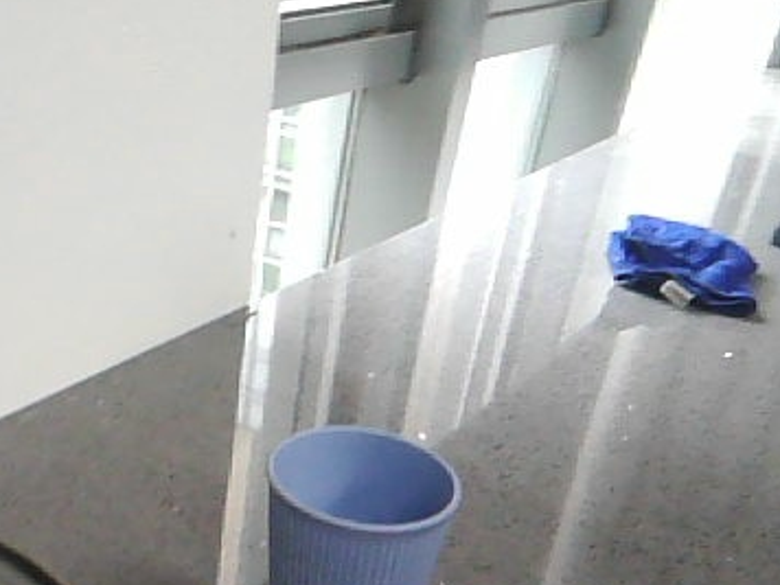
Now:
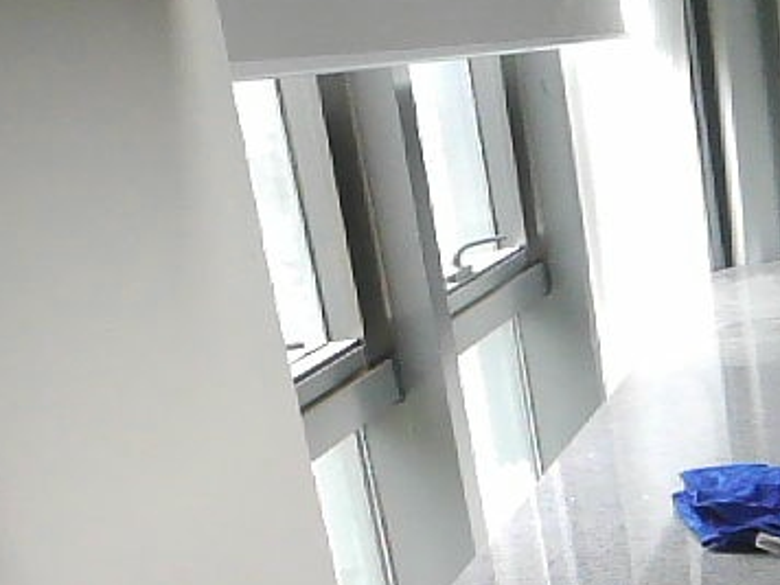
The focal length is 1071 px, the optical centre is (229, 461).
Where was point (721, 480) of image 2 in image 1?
[662, 230]
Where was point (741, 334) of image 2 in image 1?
[766, 128]
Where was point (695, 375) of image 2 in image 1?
[695, 148]
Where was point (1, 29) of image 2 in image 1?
out of view
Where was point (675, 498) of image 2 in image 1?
[614, 235]
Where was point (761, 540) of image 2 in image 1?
[667, 286]
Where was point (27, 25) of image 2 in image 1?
out of view
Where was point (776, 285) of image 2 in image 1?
out of view
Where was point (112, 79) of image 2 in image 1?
out of view
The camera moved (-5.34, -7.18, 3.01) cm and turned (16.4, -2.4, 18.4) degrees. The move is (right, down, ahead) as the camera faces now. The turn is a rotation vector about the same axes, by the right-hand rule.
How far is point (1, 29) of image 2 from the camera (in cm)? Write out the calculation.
Same point in image 1: out of view, so can't triangulate
Depth ≈ 53.2 cm
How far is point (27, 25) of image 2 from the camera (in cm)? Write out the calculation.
Same point in image 1: out of view, so can't triangulate
Depth ≈ 54.9 cm
